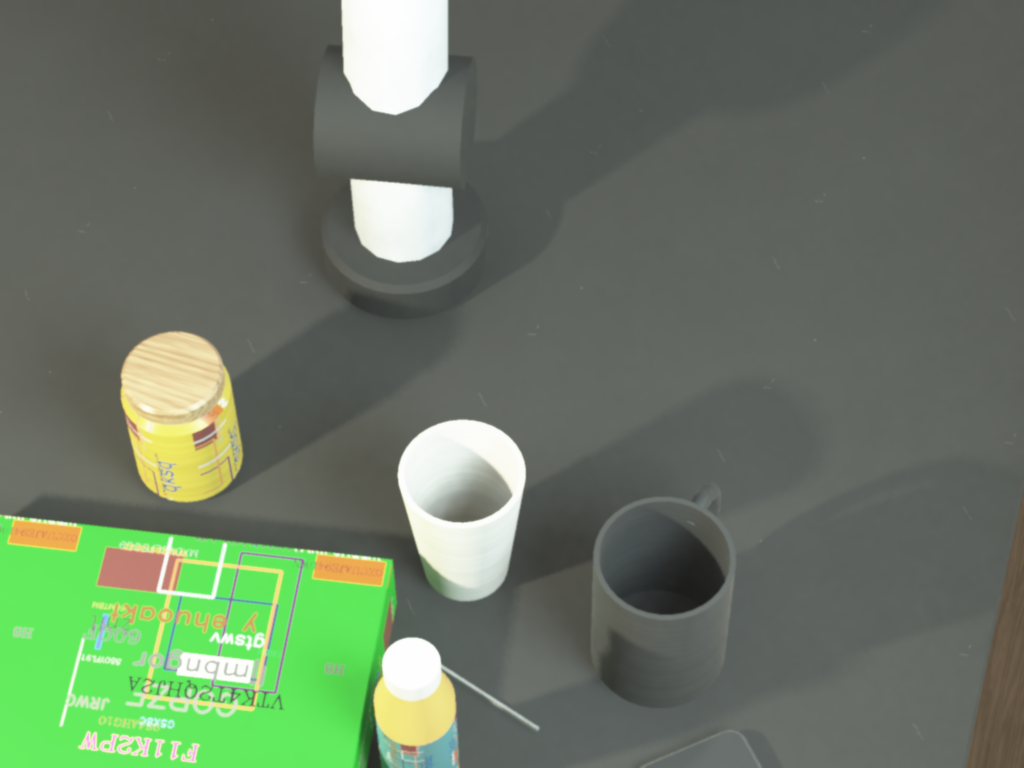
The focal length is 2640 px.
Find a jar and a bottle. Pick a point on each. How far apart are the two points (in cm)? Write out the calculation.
Jar: pixel (181, 416), depth ≈ 150.6 cm
Bottle: pixel (415, 709), depth ≈ 138.5 cm
Offset in the image plane ≈ 20.5 cm
Depth offset = 150.6 - 138.5 = 12.1 cm
Distance = √(offset in the image plane² + depth offset²) = √(20.5² + 12.1²) = 23.8 cm
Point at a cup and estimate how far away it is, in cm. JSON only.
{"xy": [463, 491], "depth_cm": 153.9}
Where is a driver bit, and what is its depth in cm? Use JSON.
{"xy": [489, 698], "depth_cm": 150.5}
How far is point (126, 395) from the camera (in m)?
1.514
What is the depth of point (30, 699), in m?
1.453
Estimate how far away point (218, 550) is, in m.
1.505
